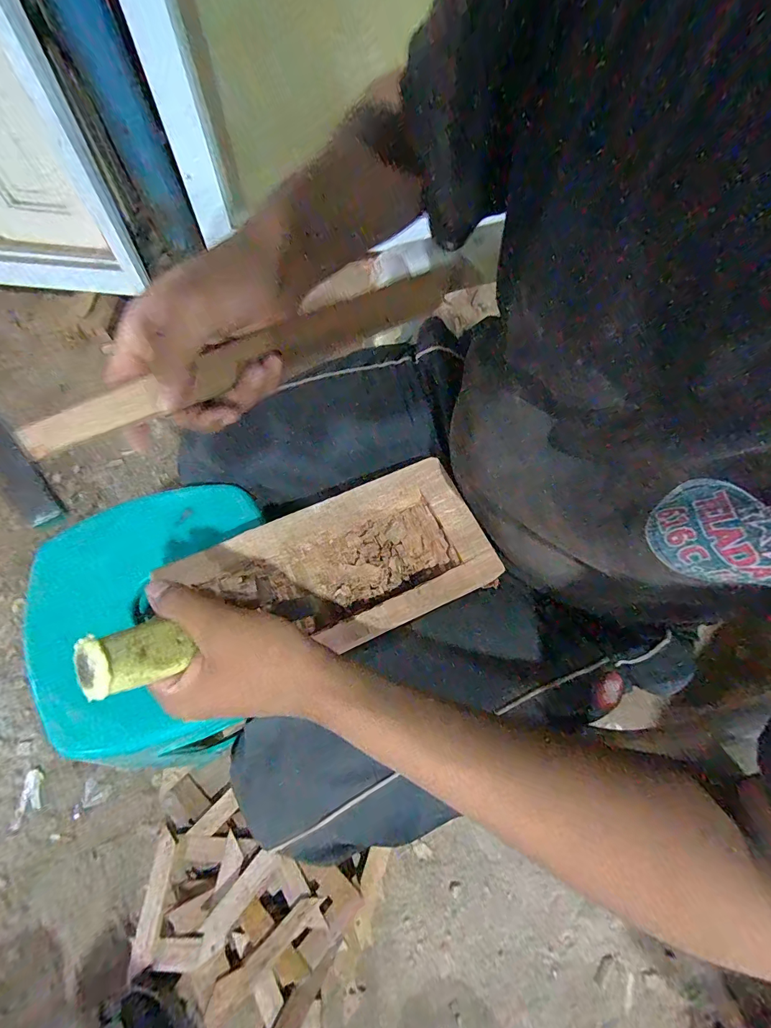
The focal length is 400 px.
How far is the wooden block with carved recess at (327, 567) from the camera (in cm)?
38.1
